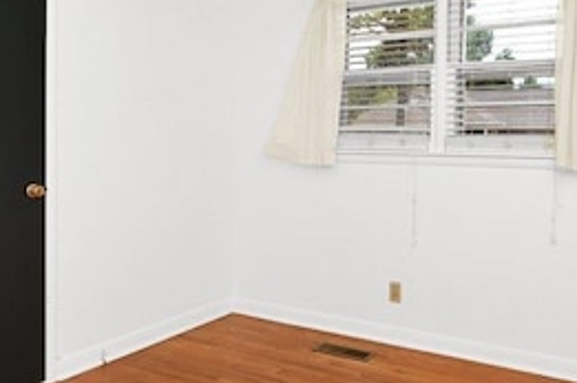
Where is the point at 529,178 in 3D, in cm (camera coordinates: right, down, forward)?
(134, -8, 298)

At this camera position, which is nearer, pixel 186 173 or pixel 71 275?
pixel 71 275

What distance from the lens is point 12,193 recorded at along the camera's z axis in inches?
115

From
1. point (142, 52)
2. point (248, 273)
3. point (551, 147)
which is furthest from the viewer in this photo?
point (248, 273)

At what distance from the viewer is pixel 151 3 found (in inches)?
137

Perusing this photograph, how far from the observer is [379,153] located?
3542mm

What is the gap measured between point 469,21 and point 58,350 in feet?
9.59

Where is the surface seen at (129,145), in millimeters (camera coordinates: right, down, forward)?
(-918, -294, 3437)

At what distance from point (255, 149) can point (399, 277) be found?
1.40 m

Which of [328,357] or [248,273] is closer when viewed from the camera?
[328,357]

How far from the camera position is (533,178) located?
2963mm

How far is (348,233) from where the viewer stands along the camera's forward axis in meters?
3.70

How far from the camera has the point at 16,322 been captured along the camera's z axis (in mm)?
2990

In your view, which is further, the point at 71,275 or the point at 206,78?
the point at 206,78

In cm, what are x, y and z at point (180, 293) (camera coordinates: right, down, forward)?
(-68, 64, 384)

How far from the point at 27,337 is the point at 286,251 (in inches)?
64.1

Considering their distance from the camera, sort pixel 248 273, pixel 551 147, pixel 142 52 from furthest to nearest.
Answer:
pixel 248 273
pixel 142 52
pixel 551 147

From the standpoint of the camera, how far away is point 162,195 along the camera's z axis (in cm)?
367

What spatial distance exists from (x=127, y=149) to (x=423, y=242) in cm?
186

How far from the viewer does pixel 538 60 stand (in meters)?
2.92

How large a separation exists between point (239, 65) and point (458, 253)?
2.07m

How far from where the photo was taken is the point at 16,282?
9.76 ft

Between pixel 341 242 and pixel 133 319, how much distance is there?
1351 millimetres
